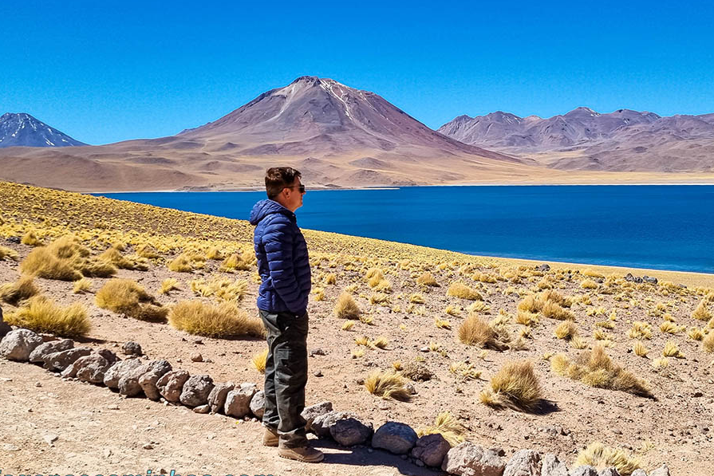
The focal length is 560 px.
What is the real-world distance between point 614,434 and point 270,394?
3.89 metres

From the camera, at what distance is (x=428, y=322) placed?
10399 millimetres

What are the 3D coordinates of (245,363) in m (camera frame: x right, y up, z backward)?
(-1.33, -1.50, -6.67)

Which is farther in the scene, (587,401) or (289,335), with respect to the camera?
(587,401)

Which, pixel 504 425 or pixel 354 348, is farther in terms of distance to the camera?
pixel 354 348

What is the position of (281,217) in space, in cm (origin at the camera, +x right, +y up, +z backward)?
(-53, 15, -393)

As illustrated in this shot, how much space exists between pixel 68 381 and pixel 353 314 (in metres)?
5.48

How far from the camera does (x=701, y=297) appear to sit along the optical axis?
1681cm

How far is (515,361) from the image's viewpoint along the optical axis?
276 inches

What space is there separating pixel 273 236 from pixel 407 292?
382 inches

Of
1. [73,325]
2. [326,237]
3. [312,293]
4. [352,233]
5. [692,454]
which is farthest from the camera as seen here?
[352,233]

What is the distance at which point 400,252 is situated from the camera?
29002 millimetres

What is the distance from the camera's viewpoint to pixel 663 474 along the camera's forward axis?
3.81m

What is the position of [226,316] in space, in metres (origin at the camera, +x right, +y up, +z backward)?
(-1.82, -1.11, -7.82)

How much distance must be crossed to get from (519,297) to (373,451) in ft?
34.1

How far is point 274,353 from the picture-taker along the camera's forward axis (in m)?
4.09

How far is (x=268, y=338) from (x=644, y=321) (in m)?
10.4

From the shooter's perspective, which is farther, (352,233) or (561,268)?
(352,233)

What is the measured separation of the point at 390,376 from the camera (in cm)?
614

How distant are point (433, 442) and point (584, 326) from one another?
7960 mm

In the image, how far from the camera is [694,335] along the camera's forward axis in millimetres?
10404

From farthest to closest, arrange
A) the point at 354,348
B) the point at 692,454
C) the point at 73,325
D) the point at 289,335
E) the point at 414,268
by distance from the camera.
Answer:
the point at 414,268
the point at 354,348
the point at 73,325
the point at 692,454
the point at 289,335

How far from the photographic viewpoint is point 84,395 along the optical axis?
16.2ft
